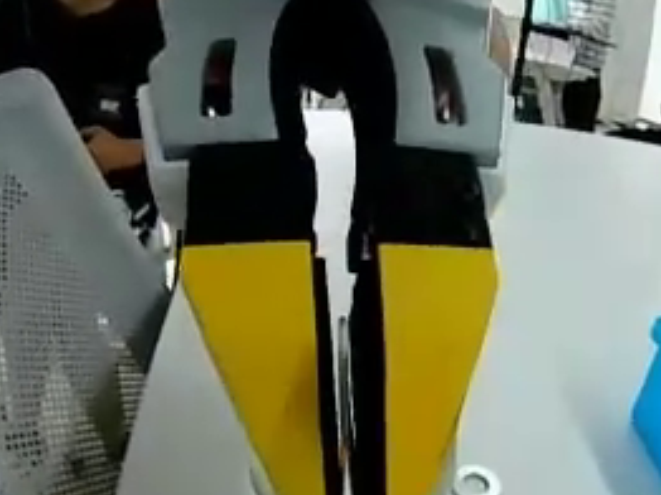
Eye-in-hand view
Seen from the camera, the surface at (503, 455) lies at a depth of 19.6 centimetres.
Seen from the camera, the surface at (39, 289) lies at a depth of 22.6 centimetres.
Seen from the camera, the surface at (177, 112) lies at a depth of 9.8 centimetres.
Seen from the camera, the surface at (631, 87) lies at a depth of 392.0 centimetres.
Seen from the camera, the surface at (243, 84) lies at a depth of 10.2 centimetres.
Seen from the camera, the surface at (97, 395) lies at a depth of 22.8 centimetres.
